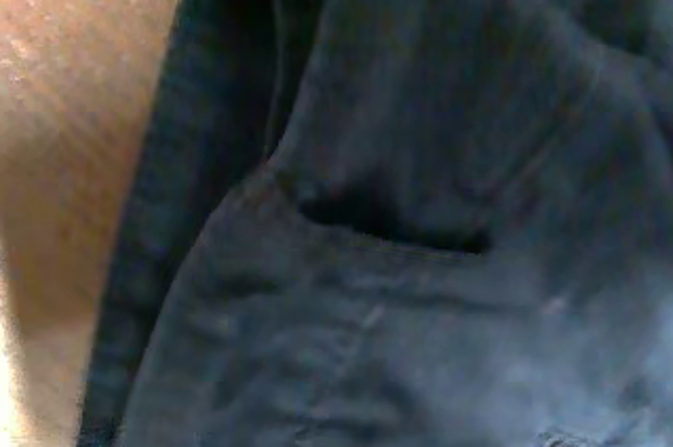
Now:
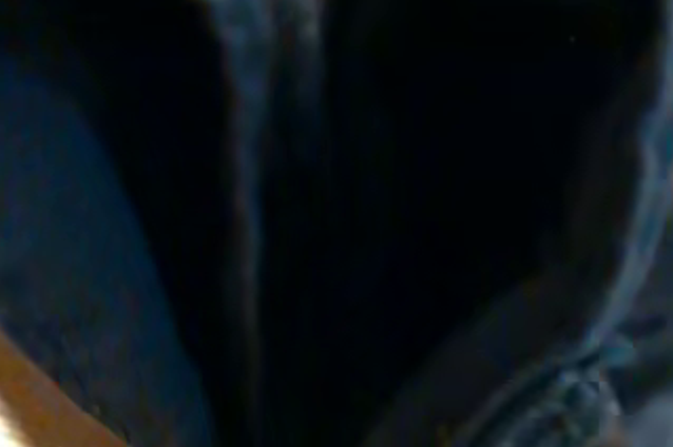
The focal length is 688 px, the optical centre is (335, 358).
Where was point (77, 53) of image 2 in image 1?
[535, 124]
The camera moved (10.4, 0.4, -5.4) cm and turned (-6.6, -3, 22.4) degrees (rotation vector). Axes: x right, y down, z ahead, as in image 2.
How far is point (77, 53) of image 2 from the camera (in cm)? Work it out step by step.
Same point in image 1: (535, 124)
Lens distortion: small
Corrected for the turn = (535, 124) rotated by (6.6, 3, -22.4) degrees = (458, -42)
Parallax in x = 458 − 77 = 381 px
Pixels from centre = 458 − 335 = 123 px
Depth = (focal length × move right − pixels from centre × move ahead) ÷ parallax = (688 × 10.4 − 123 × (-5.4)) ÷ 381 = (7155.2 − (-664.2)) ÷ 381 = 7819.4 ÷ 381 = 20.5 cm
